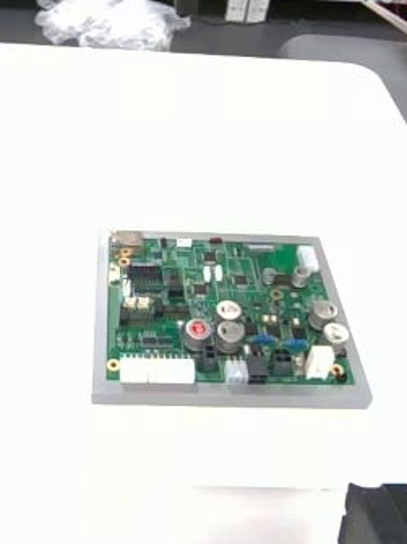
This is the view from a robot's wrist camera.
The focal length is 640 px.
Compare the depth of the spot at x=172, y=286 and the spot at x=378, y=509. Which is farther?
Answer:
That would be the spot at x=172, y=286.
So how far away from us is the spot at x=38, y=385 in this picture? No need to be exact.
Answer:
Around 24 inches.
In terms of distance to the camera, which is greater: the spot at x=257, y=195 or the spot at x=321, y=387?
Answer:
The spot at x=257, y=195 sits farther back.
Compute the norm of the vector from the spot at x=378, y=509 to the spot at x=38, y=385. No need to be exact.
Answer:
21 inches or so.
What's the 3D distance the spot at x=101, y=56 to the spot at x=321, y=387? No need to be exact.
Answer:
The distance is about 31 inches.
